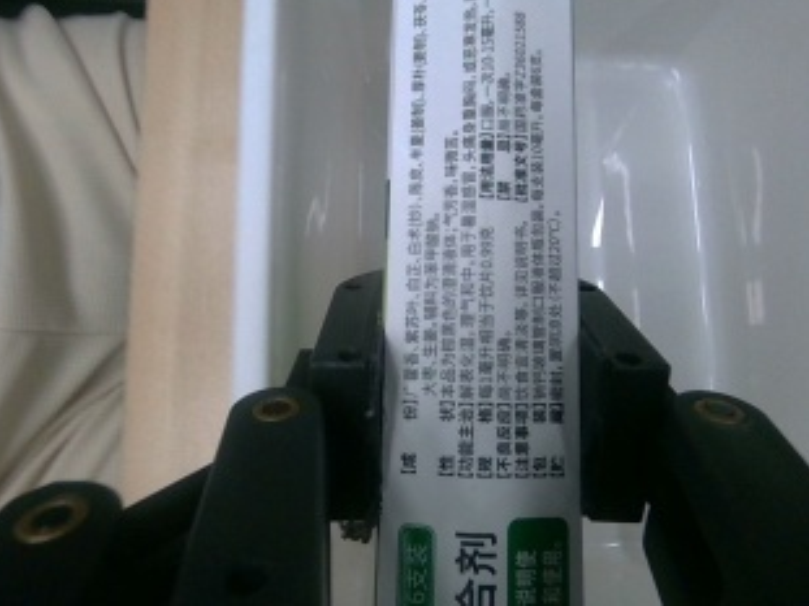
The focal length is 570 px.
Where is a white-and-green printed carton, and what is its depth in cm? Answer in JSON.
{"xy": [482, 243], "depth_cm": 8.7}
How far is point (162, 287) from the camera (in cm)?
24.6
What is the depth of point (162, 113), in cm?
25.6
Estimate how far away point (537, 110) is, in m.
0.09
